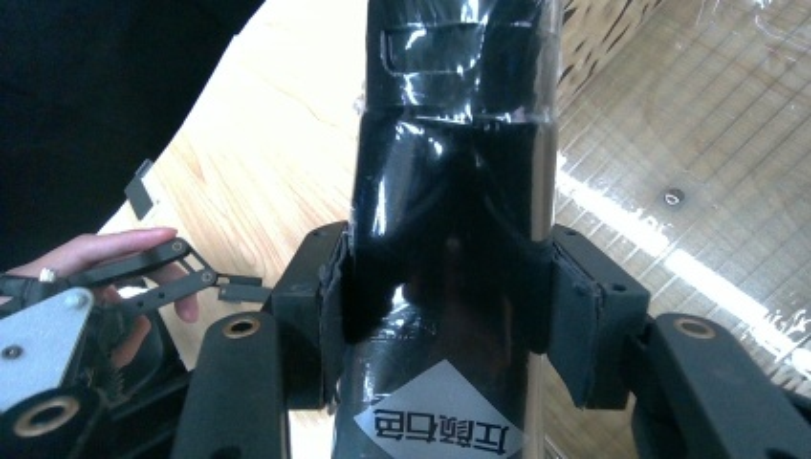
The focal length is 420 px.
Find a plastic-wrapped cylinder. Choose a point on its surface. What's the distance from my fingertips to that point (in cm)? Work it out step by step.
Where the fingertips would meet: pixel (437, 253), depth ≈ 11.2 cm
Plastic-wrapped cylinder: pixel (452, 218), depth ≈ 7.5 cm
Forward = object depth - fingertip depth = 7.5 - 11.2 = -3.7 cm
Right of the fingertips ≈ 0.0 cm
Down from the fingertips ≈ -0.8 cm
Straight-line distance = sqrt(forward^2 + right^2 + down^2) = sqrt((-3.7)^2 + 0.0^2 + (-0.8)^2) = 3.8 cm
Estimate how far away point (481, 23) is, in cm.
7.1
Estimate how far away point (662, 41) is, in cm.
21.8
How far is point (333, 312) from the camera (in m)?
0.08
